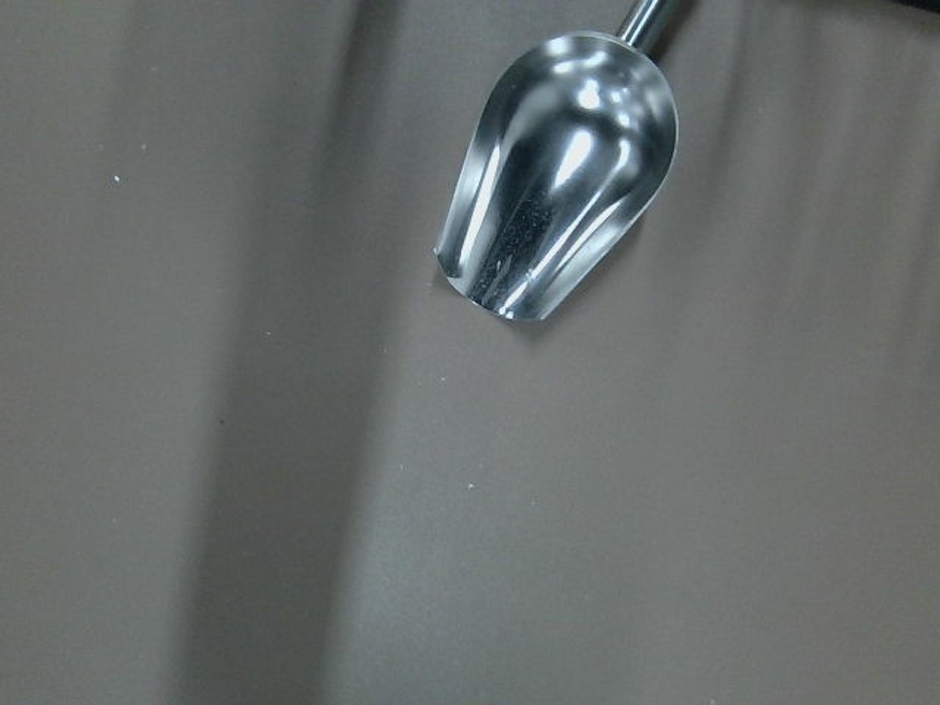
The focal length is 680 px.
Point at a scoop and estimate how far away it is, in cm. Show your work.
Pixel: (564, 176)
Endpoints: (482, 110), (657, 190)
Size in pixels = √((657 - 482)² + (190 - 110)²) = 192 px
True size ≈ 9.8 cm
Distance from the camera = focal length × true size / size in pixels = 680 × 9.8 / 192 = 34.7 cm
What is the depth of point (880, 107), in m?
0.366
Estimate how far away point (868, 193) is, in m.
0.369
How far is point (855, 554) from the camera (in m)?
0.385
